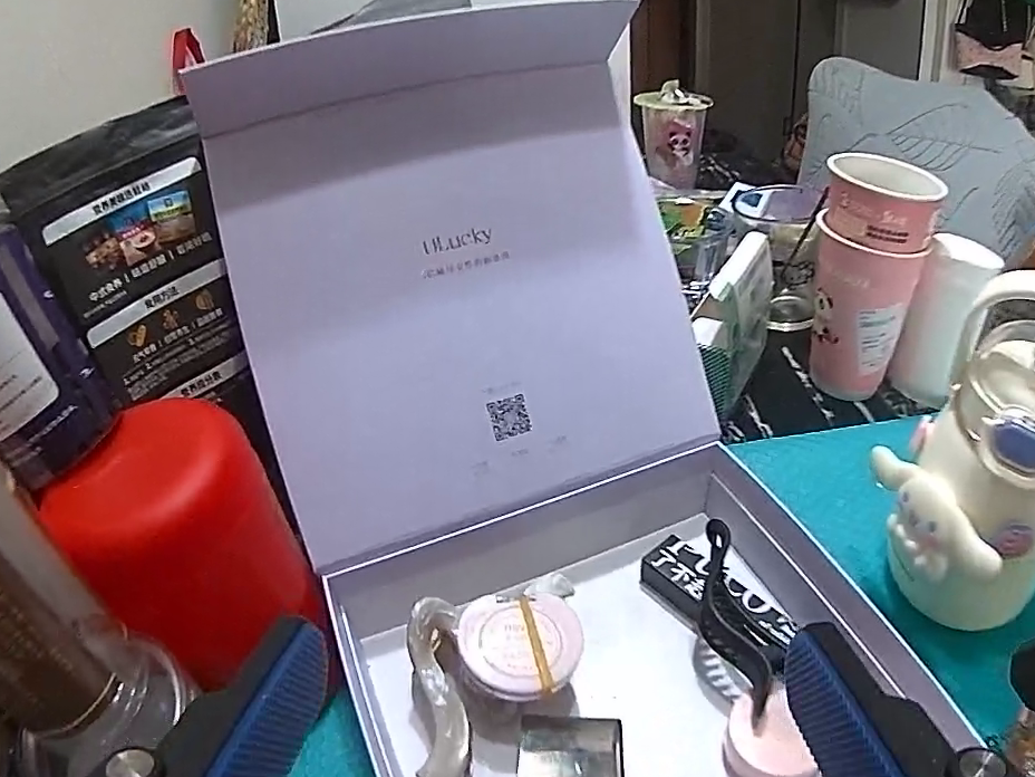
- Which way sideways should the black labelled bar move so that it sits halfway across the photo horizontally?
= left
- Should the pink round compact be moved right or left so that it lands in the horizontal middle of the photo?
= left
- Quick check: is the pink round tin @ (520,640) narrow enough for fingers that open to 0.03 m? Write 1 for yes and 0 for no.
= 0
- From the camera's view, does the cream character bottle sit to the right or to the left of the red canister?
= right
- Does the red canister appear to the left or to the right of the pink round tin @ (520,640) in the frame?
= left
